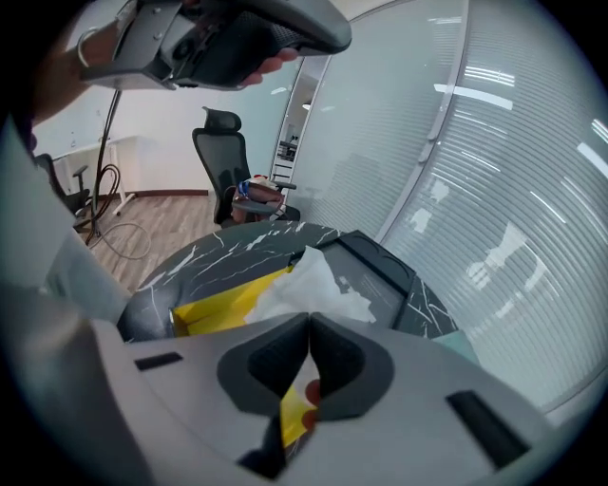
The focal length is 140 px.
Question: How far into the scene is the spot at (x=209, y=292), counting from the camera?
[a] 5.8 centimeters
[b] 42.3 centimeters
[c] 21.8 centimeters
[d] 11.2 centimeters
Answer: [c]

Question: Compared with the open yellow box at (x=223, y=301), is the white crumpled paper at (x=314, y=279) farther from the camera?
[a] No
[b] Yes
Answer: [a]

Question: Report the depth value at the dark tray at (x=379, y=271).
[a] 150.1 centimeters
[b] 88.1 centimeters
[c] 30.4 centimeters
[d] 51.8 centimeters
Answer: [c]

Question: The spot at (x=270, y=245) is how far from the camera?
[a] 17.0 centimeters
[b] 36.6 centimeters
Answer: [b]

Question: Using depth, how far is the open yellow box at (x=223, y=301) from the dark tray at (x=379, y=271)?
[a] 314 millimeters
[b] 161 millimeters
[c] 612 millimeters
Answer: [a]

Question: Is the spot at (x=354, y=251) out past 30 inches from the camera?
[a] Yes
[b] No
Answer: [b]

